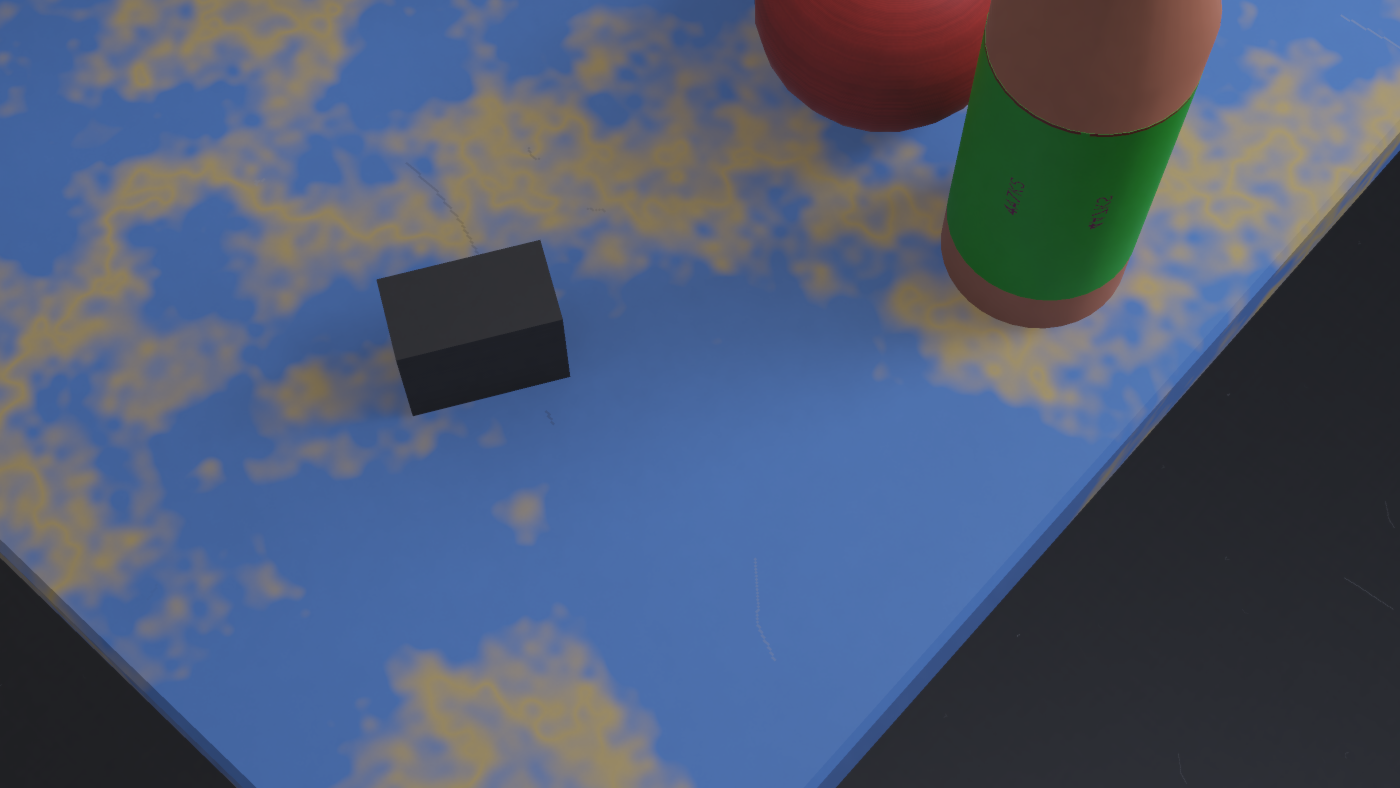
What's the distance from my viewpoint to the block located at 475,327 in cm?
47.7

What's the depth of point 286,457 in this frame in cm?
49.7

What is the distance between the camera and point 1000,93 in cm?
43.8

Hey, which is nearer the camera, point 1189,269 or point 1074,622?
point 1189,269

